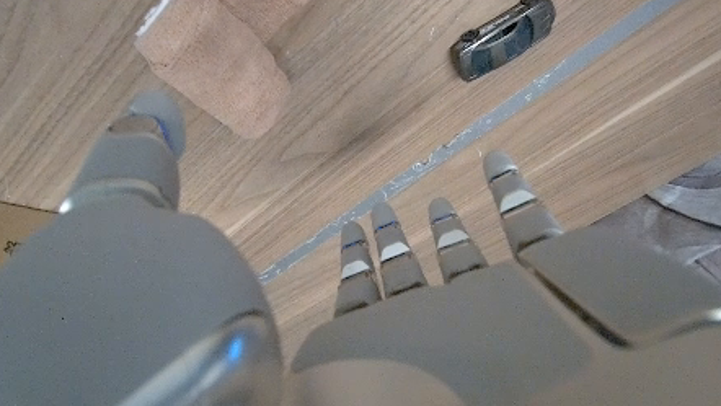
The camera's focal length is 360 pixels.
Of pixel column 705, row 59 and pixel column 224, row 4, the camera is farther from pixel column 705, row 59.
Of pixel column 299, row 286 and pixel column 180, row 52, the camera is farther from pixel column 299, row 286.
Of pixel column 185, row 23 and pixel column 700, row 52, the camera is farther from pixel column 700, row 52.
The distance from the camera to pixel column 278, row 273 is 42.1 centimetres.
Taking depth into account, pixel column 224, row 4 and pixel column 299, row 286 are 31.1 centimetres apart.
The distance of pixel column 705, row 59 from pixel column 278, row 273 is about 46.6 centimetres.
